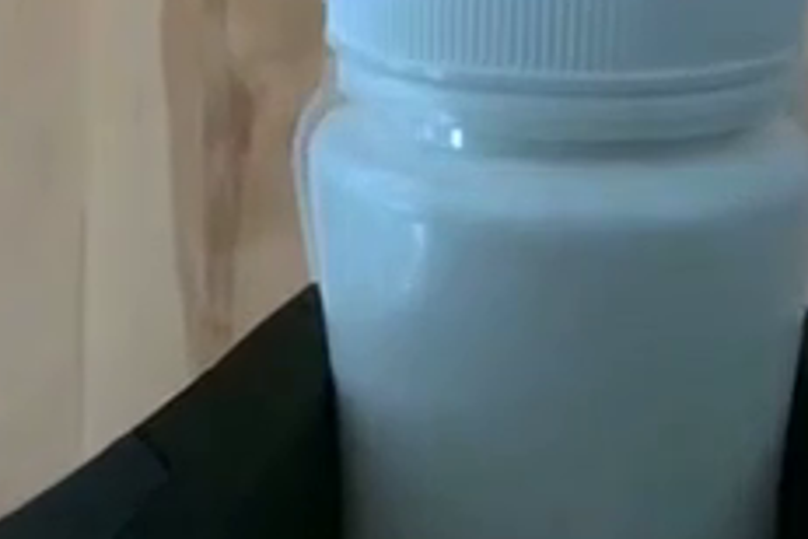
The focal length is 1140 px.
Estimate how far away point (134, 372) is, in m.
0.36
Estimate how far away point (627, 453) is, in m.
0.08
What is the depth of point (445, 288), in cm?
7.6
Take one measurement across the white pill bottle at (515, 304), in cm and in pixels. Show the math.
Physical size ≈ 3.5 cm
Edges: (323, 304), (802, 304)
Size in the image = 802 - 323 = 479 px
